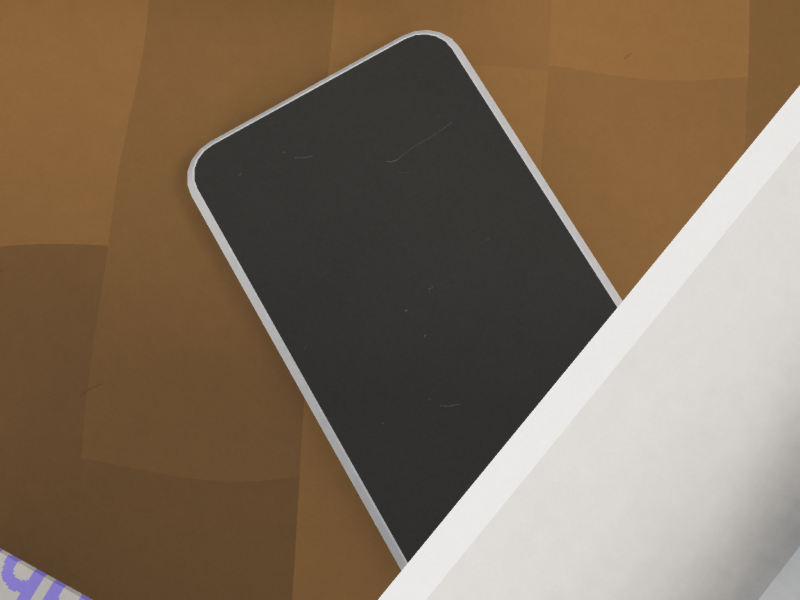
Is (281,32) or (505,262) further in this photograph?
(281,32)

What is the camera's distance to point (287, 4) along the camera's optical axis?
0.52 meters

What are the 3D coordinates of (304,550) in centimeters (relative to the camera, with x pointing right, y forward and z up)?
(-2.1, 46.9, -5.4)

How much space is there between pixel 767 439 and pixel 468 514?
4.71 inches

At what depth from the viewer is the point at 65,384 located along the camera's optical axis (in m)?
0.49

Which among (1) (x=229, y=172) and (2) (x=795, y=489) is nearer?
(2) (x=795, y=489)

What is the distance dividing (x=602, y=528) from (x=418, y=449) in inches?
7.09

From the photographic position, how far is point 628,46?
0.50m

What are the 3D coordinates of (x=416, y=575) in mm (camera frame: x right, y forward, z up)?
(2, 236, -30)

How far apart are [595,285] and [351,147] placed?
65mm

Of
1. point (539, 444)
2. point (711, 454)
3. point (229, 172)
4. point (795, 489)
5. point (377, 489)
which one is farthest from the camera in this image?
point (229, 172)

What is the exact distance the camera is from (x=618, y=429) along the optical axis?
0.854 ft

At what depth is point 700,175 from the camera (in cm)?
48.8

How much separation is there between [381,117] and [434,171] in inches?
0.74

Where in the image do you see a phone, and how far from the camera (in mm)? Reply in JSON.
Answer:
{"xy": [404, 271], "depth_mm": 480}

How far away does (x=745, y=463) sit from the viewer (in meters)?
0.34

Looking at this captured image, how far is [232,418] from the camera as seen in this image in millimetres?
482

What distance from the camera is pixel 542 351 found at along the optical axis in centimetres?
46.9
